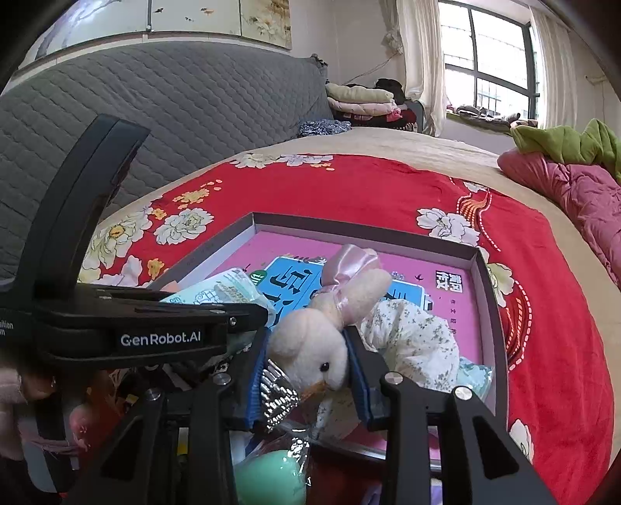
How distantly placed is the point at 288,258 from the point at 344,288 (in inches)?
6.37

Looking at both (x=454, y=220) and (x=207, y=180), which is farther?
(x=207, y=180)

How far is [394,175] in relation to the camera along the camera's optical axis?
1.491 feet

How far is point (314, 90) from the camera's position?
49.01 inches

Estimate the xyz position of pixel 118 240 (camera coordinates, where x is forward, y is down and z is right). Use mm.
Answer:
(318, -56, -334)

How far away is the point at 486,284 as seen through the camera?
17.9cm

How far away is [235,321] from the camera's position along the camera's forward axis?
0.132 meters

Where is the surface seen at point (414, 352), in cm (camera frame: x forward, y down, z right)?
(10.6, 4.0, 5.3)

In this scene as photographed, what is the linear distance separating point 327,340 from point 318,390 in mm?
24

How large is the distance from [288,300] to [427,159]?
749mm

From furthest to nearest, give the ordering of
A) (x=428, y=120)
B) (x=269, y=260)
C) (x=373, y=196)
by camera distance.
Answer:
(x=428, y=120) > (x=373, y=196) > (x=269, y=260)

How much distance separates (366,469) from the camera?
9.7cm

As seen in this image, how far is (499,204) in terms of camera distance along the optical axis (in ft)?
1.179

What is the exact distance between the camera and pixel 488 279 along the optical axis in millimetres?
177

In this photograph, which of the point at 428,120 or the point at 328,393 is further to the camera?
the point at 428,120

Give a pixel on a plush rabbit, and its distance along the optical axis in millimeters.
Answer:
[311, 350], 93 millimeters

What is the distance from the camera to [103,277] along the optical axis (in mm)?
269

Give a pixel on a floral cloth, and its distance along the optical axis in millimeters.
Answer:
(411,334), 123 millimeters

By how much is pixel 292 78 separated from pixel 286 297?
139.4 centimetres
